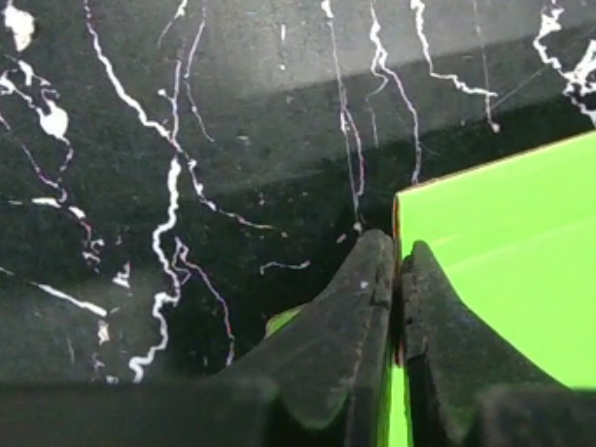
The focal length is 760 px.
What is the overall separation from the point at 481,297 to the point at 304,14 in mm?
81

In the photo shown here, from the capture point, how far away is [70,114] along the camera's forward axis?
0.180 metres

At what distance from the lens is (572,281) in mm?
186

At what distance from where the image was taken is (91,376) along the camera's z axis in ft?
0.668

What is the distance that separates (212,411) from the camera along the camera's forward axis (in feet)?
0.116

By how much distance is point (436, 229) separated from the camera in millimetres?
161

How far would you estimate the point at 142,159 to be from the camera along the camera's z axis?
188 mm

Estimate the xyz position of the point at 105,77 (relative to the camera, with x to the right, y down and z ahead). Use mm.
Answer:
(-43, -34, 179)

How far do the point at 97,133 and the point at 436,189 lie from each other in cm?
8.1

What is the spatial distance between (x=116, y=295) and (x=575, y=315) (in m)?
0.117

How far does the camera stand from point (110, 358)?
7.99 inches

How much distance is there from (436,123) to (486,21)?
3.1 cm

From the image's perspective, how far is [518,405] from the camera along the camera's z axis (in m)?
0.034

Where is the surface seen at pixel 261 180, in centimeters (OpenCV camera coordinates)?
(-0.9, -1.1, 19.6)

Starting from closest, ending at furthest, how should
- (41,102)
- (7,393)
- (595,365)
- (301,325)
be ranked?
(7,393), (301,325), (41,102), (595,365)

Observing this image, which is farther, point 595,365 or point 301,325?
point 595,365

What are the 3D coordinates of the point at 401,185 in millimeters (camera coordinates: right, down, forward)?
(29, -10, 206)

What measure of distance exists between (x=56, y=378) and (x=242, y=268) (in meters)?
0.052

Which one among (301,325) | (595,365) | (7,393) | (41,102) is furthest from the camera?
(595,365)

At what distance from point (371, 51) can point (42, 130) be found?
0.080m

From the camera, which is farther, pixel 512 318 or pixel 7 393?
pixel 512 318

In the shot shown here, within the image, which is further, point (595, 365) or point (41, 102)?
point (595, 365)

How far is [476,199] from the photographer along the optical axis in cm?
16.1
